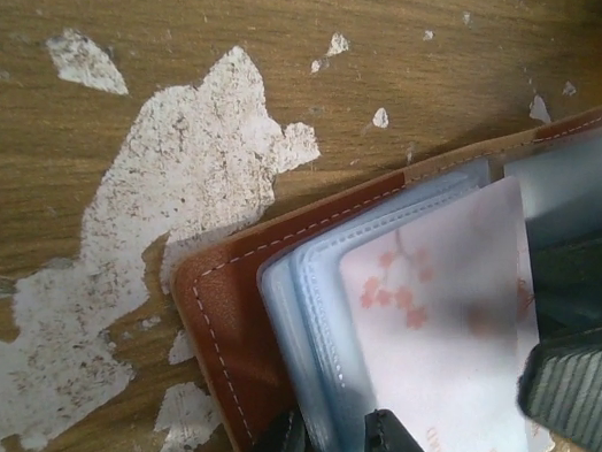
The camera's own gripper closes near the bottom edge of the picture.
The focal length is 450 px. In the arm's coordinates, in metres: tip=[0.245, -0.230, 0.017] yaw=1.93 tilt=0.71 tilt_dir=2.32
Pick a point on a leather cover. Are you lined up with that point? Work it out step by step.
Leather cover: pixel (214, 286)
Where the gripper would land if lowered vertically: (335, 439)
Offset right in the image ≈ -0.021 m
Offset up in the image ≈ 0.035 m
Image right, in the arm's axes = (cos(yaw), sin(yaw)) = (cos(1.93), sin(1.93)) = (-0.352, 0.936)
Image up, in the arm's axes = (-sin(yaw), cos(yaw)) = (-0.936, -0.352)
Move = offset right * image right + offset up * image up = -0.021 * (-0.352, 0.936) + 0.035 * (-0.936, -0.352) = (-0.025, -0.032) m
New position = tip + move = (0.245, -0.230) + (-0.025, -0.032) = (0.220, -0.262) m
Length of the move = sqrt((-0.025)^2 + (-0.032)^2) = 0.041 m
Lined up (within 0.02 m)? 0.041 >= 0.02, so no
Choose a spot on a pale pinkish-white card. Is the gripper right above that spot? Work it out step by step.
Pale pinkish-white card: pixel (439, 290)
Where the gripper would land if lowered vertically: (335, 439)
Offset right in the image ≈ 0.027 m
Offset up in the image ≈ 0.028 m
Image right, in the arm's axes = (cos(yaw), sin(yaw)) = (cos(1.93), sin(1.93)) = (-0.352, 0.936)
Image up, in the arm's axes = (-sin(yaw), cos(yaw)) = (-0.936, -0.352)
Move = offset right * image right + offset up * image up = 0.027 * (-0.352, 0.936) + 0.028 * (-0.936, -0.352) = (-0.036, 0.015) m
New position = tip + move = (0.245, -0.230) + (-0.036, 0.015) = (0.209, -0.215) m
Length of the move = sqrt((-0.036)^2 + 0.015^2) = 0.039 m
Lined up (within 0.02 m)? 0.039 >= 0.02, so no
